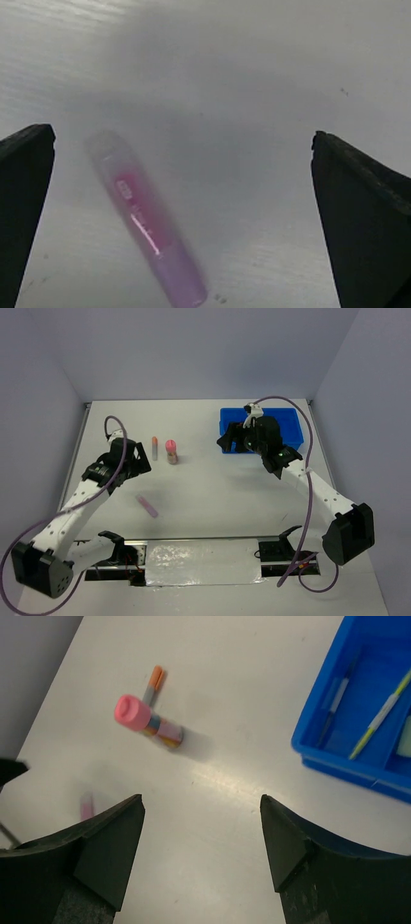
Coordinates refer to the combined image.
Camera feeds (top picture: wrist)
The camera sees the short lilac-pink highlighter near (147, 218) at a depth of 28.8 cm.
Relative to my fingers, the short lilac-pink highlighter near (147, 218) is on my left.
